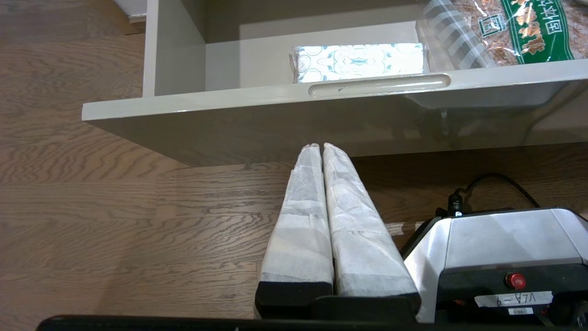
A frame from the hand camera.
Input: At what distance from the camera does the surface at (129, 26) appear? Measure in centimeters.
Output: The depth is 101.9 centimeters.
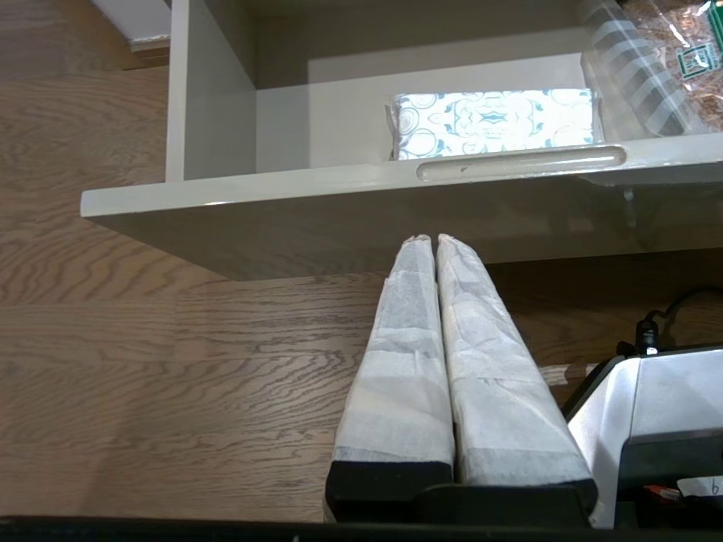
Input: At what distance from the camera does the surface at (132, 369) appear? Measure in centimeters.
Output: The depth is 95.1 centimeters.
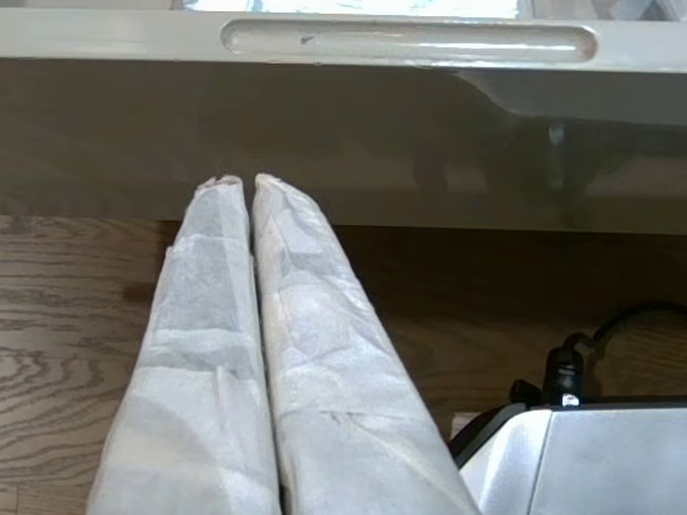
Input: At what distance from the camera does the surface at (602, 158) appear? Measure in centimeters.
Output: The depth is 37.1 centimeters.
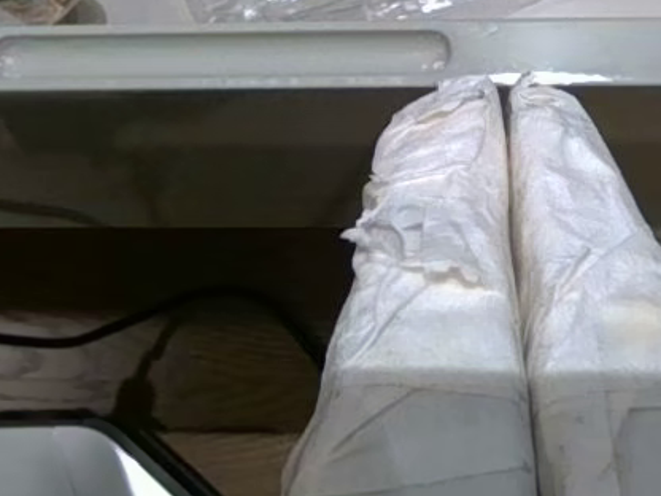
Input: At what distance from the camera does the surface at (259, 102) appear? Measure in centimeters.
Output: The depth is 26.9 centimeters.
